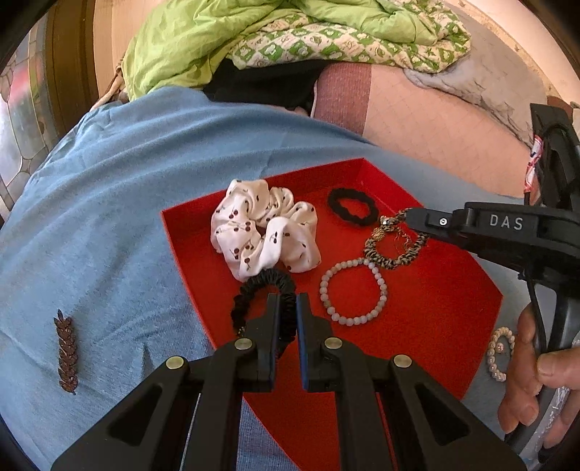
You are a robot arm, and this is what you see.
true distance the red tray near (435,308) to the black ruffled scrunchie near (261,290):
15.9 cm
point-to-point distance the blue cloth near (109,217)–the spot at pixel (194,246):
10.5 cm
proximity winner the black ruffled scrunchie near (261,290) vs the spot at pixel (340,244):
the black ruffled scrunchie near (261,290)
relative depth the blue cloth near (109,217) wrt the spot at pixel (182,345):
4.3 cm
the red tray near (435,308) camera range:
16.8 cm
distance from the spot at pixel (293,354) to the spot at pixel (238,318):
4.3 cm
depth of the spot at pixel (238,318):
13.7 cm
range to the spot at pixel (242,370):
6.9 cm
